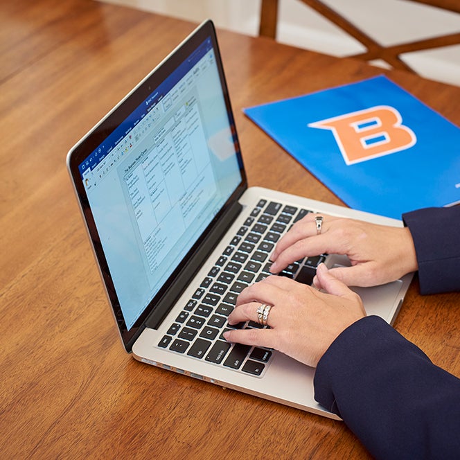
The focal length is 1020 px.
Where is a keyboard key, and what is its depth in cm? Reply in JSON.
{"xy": [237, 356], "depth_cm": 99.0}
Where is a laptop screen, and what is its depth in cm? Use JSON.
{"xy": [163, 177], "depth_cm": 103.4}
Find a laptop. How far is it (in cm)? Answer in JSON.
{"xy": [194, 228], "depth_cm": 109.4}
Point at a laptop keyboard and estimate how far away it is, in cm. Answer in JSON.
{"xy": [227, 288], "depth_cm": 106.3}
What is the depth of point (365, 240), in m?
1.075
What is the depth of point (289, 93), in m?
1.392
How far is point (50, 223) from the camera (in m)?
1.188
